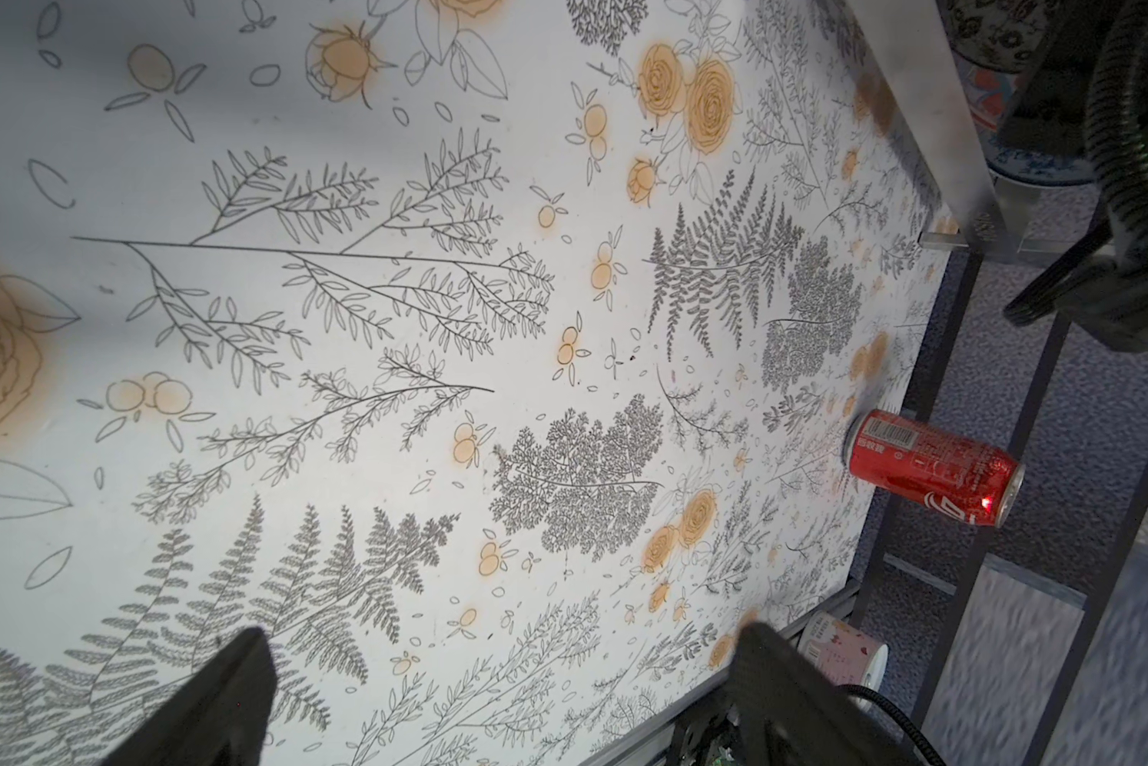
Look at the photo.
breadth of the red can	6 cm
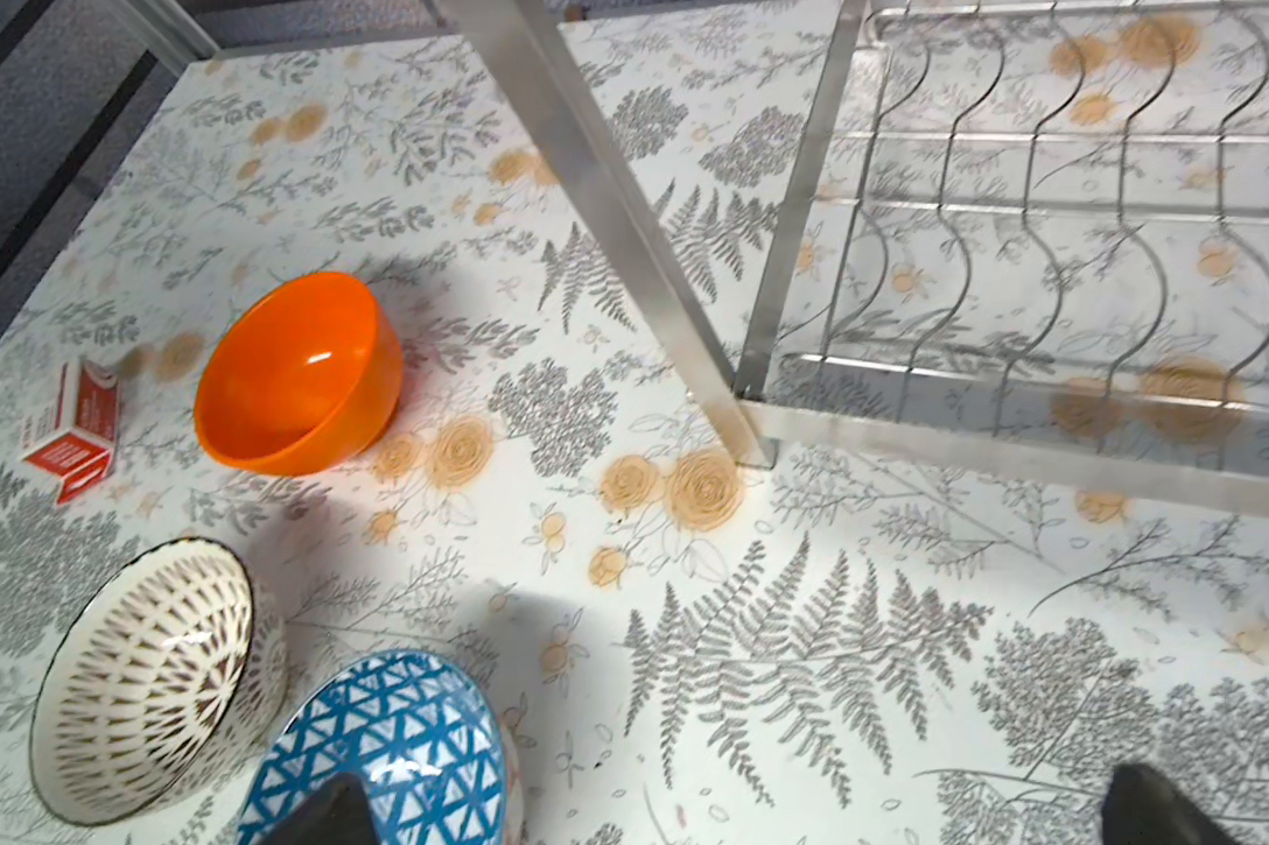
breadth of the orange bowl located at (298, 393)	12 cm
